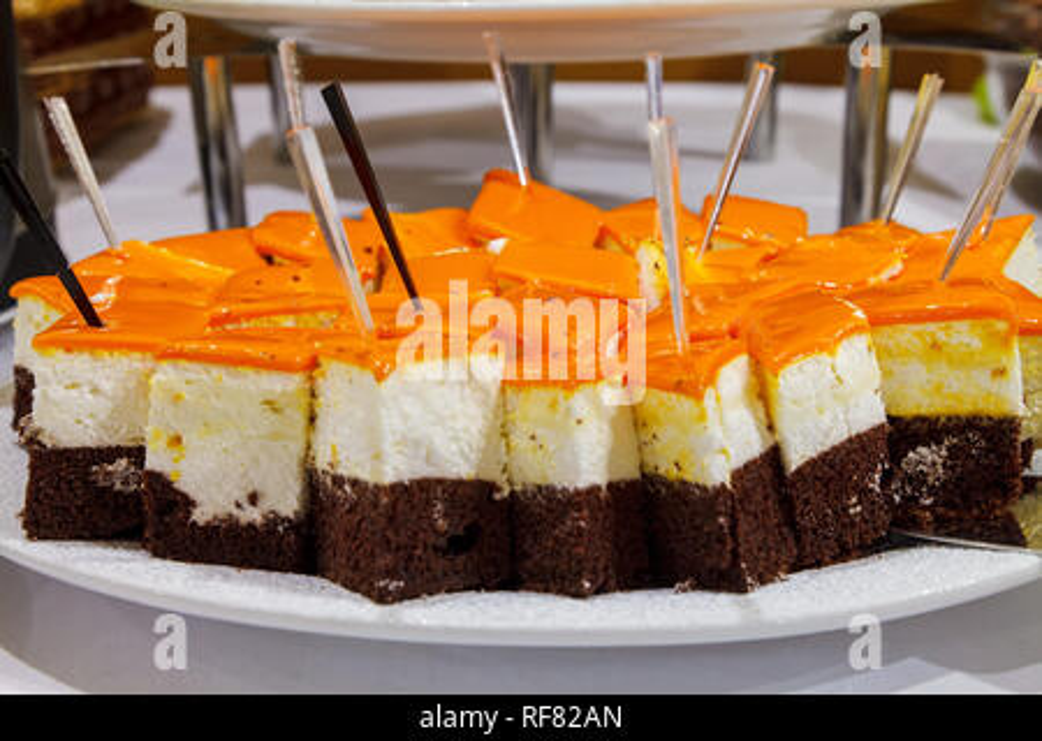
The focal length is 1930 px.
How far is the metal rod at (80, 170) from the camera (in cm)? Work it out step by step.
Edge pixels: (51, 96), (117, 248)
Real size ≈ 4.2 cm
Size in the image = √((117 - 51)² + (248 - 96)²) = 166 px
Distance = focal length · real size / size in the image = 1930 · 4.2 / 166 = 48.8 cm
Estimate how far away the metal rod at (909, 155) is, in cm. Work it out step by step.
Edge pixels: (935, 72), (884, 223)
Real size ≈ 4.2 cm
Size in the image = √((935 - 884)² + (223 - 72)²) = 159 px
Distance = focal length · real size / size in the image = 1930 · 4.2 / 159 = 51.0 cm
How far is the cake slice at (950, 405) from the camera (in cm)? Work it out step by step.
Edge pixels: (926, 282), (974, 521)
Real size ≈ 5.8 cm
Size in the image = √((974 - 926)² + (521 - 282)²) = 244 px
Distance = focal length · real size / size in the image = 1930 · 5.8 / 244 = 45.9 cm
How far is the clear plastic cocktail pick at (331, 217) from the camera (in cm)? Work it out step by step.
Edge pixels: (298, 126), (361, 329)
Real size ≈ 4.6 cm
Size in the image = √((361 - 298)² + (329 - 126)²) = 213 px
Distance = focal length · real size / size in the image = 1930 · 4.6 / 213 = 41.7 cm
